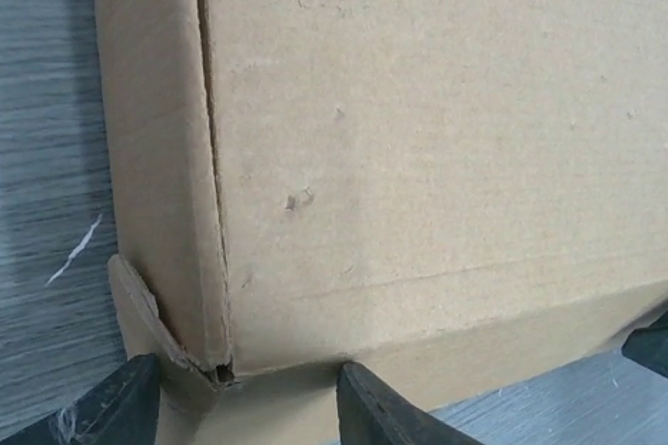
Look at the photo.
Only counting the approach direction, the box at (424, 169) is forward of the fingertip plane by 0.04 m.
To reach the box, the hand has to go right.
